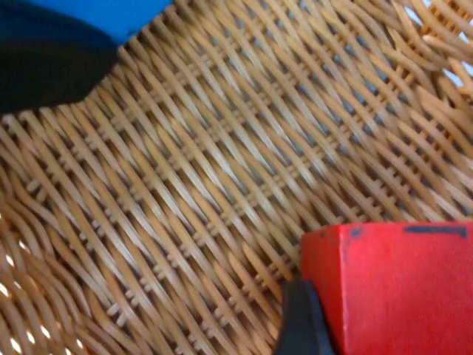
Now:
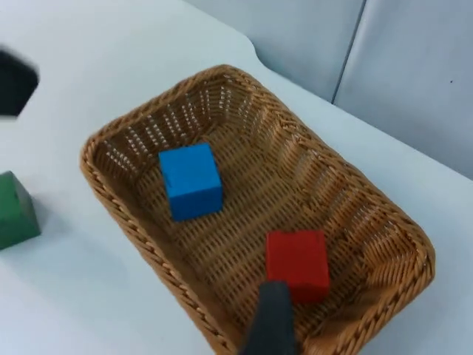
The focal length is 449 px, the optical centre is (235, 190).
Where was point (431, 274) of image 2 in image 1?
out of view
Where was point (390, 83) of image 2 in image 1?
out of view
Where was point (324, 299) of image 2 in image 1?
out of view
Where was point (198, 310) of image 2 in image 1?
out of view
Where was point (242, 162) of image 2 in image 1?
out of view
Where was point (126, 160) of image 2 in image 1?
out of view
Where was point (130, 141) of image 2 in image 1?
out of view
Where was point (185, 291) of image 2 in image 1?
out of view
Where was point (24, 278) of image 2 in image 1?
out of view
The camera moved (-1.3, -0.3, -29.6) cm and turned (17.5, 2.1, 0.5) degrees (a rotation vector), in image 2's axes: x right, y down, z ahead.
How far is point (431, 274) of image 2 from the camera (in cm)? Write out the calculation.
Same point in image 1: out of view, so can't triangulate
Depth by eye ~ 36.3 cm
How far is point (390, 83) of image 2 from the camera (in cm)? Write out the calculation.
Same point in image 1: out of view, so can't triangulate
Depth by eye ~ 49.6 cm
